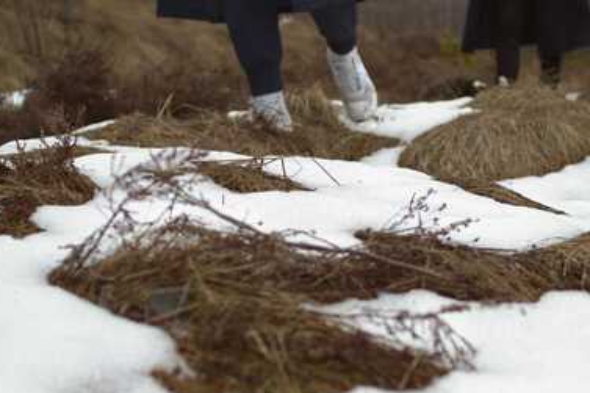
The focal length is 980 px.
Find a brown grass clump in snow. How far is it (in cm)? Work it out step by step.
Location: (249, 313)
Edge pixels: (64, 263), (443, 373)
Size in the image = sqrt((443 - 64)^2 + (373 - 263)^2) = 395 px
Actual size ≈ 60.2 cm
Distance from the camera = focal length * actual size / size in the image = 980 * 60.2 / 395 = 149.4 cm
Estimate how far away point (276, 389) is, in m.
1.436
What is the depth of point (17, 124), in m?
2.832
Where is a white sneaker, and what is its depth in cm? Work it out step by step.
Location: (354, 85)
Edge pixels: (330, 50), (368, 118)
Size in the image = sqrt((368 - 330)^2 + (118 - 50)^2) = 78 px
Actual size ≈ 22.6 cm
Distance from the camera = focal length * actual size / size in the image = 980 * 22.6 / 78 = 283.9 cm
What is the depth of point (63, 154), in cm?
186.1
